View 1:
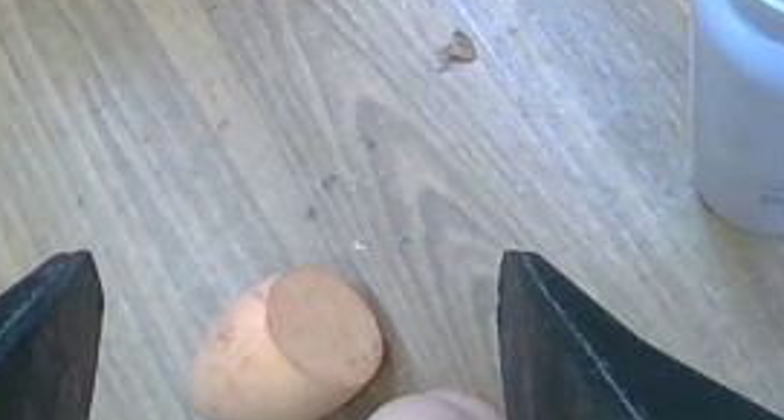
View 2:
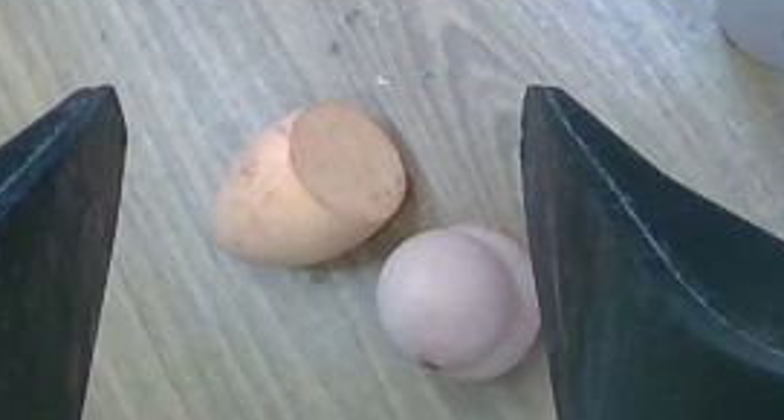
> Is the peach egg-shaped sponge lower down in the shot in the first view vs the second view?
yes
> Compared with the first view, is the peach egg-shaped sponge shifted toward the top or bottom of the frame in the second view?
top
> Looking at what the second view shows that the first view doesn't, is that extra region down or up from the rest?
down
